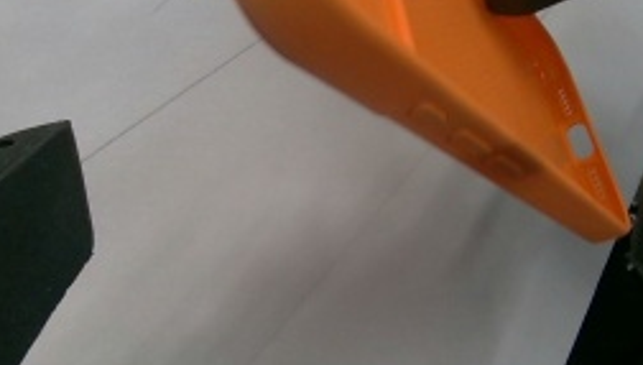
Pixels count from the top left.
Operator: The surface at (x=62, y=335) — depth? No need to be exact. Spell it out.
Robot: seventeen centimetres
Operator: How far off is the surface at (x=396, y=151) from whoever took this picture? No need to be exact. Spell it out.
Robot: twenty-six centimetres
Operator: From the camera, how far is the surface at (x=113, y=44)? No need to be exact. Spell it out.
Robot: twenty-two centimetres
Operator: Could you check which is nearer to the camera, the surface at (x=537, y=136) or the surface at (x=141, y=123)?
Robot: the surface at (x=537, y=136)
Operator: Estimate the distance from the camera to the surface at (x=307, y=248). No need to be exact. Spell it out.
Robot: twenty-two centimetres
